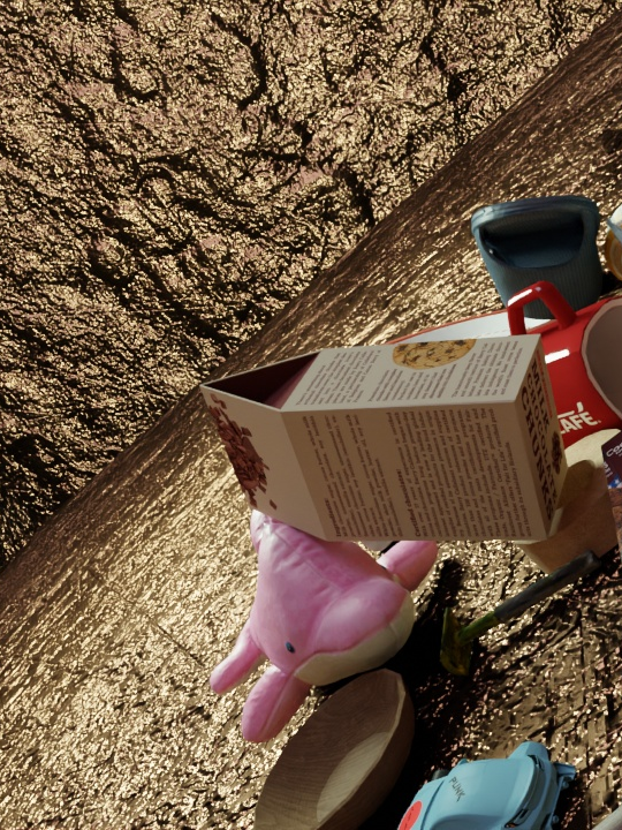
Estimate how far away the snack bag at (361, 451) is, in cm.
62.9
